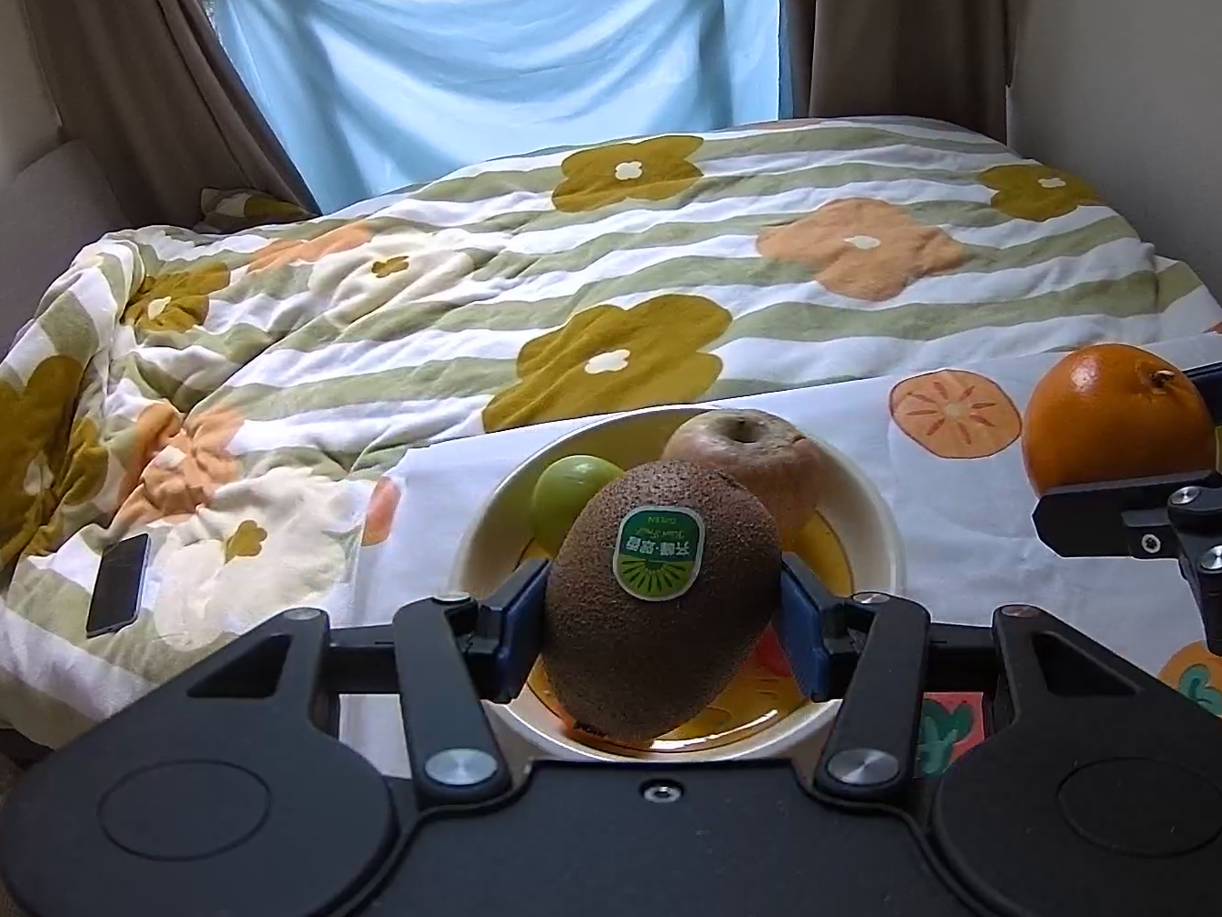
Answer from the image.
What's the minimum gripper opening that fits around the kiwi, in millimeters?
43 millimeters.
Work out which of the mandarin at 1113,411 and the brown apple is closer to the camera.
The mandarin.
How far off is the mandarin at 1113,411 from the fruit-print cloth at 956,510, in millimeters?
202 millimeters.
